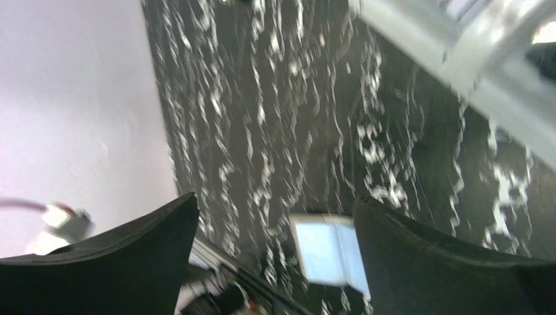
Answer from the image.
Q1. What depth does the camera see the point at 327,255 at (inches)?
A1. ~16.1 inches.

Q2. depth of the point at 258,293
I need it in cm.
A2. ~61.9 centimetres.

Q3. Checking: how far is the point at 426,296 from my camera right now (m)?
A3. ~0.076 metres.

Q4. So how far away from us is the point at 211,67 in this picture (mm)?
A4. ~512 millimetres.

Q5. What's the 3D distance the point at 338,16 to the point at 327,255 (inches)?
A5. ~12.3 inches.

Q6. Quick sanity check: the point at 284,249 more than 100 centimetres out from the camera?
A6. No.

